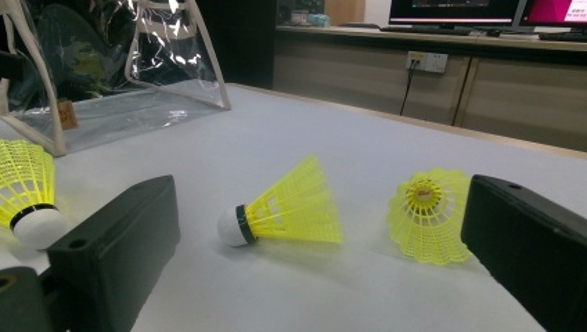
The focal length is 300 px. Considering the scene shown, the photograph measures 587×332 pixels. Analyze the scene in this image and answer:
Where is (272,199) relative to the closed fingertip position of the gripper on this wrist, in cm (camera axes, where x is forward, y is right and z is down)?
(9.7, -2.3, 1.7)

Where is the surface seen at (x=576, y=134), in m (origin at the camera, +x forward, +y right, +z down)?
(1.091, 1.035, -0.112)

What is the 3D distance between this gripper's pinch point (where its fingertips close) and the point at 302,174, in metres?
0.093

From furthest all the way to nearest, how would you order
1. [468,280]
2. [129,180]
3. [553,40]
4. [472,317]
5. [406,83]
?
[406,83], [553,40], [129,180], [468,280], [472,317]

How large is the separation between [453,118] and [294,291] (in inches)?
53.65

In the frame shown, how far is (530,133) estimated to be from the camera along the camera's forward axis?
1.170 m

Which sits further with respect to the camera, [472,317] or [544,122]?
[544,122]

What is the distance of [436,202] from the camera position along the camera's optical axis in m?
0.220

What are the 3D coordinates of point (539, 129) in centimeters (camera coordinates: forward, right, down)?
(115.1, 95.0, -14.0)

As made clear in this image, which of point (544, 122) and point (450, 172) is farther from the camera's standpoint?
point (544, 122)

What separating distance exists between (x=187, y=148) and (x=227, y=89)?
30.9 centimetres

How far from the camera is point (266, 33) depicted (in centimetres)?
126.3

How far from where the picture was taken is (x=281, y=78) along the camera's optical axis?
176.4 cm

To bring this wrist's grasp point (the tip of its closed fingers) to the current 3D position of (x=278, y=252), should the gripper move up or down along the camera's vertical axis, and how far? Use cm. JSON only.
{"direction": "down", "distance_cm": 5.3}

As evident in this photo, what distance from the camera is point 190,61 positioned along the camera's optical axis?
45.7 cm

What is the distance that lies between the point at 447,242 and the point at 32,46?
413mm

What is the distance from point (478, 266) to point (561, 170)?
0.223m

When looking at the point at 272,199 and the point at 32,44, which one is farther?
the point at 32,44

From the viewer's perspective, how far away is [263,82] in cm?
134.0

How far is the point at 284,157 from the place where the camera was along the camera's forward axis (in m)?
0.345

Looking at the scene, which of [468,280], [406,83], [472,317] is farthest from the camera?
[406,83]

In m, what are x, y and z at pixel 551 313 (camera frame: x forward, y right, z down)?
(0.062, 0.053, 0.030)

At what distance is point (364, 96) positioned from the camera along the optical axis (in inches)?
59.40

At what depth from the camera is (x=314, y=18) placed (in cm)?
179.2

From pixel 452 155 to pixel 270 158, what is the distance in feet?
0.704

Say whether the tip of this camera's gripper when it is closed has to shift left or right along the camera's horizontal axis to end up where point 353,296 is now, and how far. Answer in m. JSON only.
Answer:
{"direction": "right", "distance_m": 0.026}
